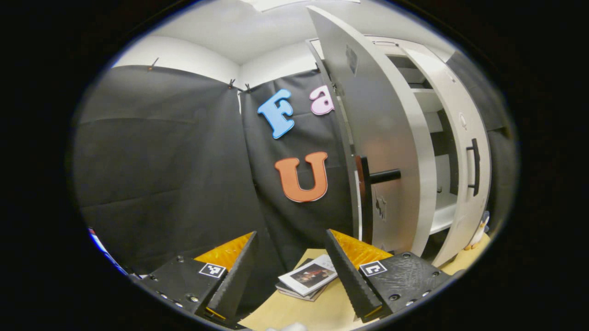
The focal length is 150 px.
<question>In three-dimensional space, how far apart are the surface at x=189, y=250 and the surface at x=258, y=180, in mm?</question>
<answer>662 mm</answer>
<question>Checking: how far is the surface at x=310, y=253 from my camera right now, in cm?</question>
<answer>78.8 cm</answer>
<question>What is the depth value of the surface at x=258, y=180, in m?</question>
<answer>0.941 m</answer>
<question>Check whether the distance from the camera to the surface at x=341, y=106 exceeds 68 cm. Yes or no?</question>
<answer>no</answer>
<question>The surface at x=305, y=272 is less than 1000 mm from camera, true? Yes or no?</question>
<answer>yes</answer>
